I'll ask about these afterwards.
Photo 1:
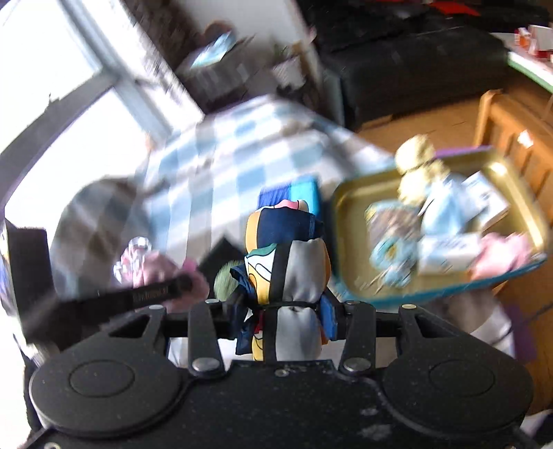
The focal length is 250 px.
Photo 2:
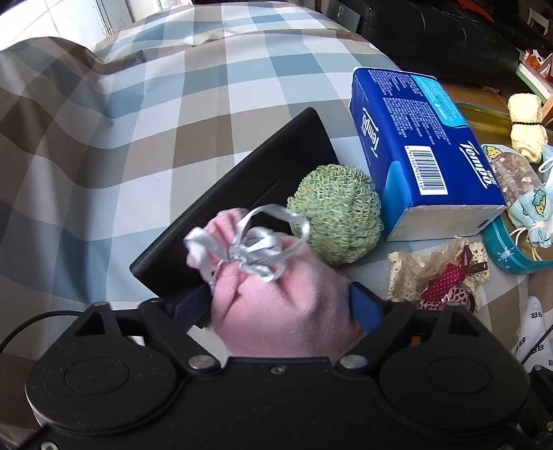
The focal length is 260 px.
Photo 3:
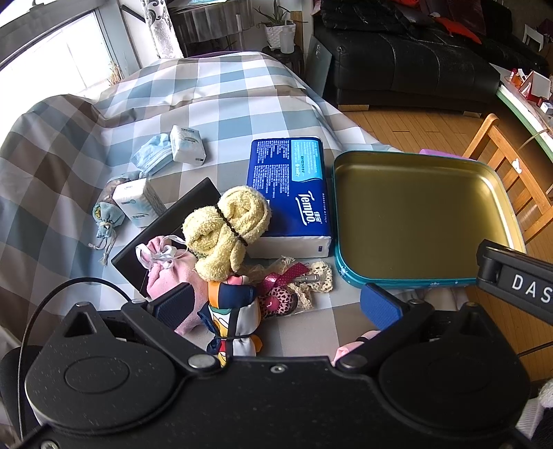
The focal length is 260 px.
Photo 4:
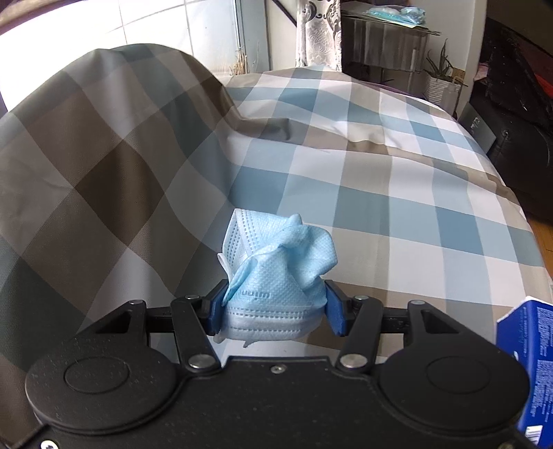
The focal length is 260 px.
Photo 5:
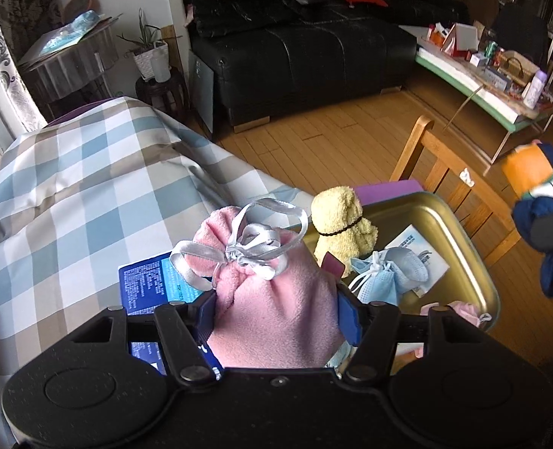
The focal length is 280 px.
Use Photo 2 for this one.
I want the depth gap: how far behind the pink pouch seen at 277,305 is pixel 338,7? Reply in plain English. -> With the pink pouch seen at 277,305 set to zero depth, pixel 338,7 sits at 24.9 inches.
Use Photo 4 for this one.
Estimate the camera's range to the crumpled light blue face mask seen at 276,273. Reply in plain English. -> Looking through the camera, the crumpled light blue face mask seen at 276,273 is about 4.4 inches away.
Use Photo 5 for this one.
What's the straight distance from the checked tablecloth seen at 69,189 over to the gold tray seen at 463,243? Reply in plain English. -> Between the checked tablecloth seen at 69,189 and the gold tray seen at 463,243, the distance is 23.9 inches.
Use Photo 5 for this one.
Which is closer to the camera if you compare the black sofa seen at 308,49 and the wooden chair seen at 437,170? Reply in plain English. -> Of the black sofa seen at 308,49 and the wooden chair seen at 437,170, the one in front from the camera's view is the wooden chair.
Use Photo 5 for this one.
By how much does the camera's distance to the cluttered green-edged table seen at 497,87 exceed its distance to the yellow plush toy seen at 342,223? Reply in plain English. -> The cluttered green-edged table seen at 497,87 is farther from the camera than the yellow plush toy seen at 342,223 by 20.9 inches.
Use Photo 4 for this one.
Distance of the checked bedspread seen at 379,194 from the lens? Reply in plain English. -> The checked bedspread seen at 379,194 appears at a camera distance of 11.3 inches.
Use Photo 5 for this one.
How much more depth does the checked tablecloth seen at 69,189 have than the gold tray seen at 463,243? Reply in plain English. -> The range offset of the checked tablecloth seen at 69,189 beyond the gold tray seen at 463,243 is 3.4 inches.
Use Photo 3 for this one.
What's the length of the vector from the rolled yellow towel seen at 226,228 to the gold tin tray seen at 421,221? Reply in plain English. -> The distance from the rolled yellow towel seen at 226,228 to the gold tin tray seen at 421,221 is 10.2 inches.
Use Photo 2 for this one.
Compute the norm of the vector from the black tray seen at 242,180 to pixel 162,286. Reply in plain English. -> The straight-line distance between the black tray seen at 242,180 and pixel 162,286 is 3.1 inches.
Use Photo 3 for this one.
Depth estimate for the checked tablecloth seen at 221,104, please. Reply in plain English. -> The z-distance from the camera to the checked tablecloth seen at 221,104 is 18.6 inches.
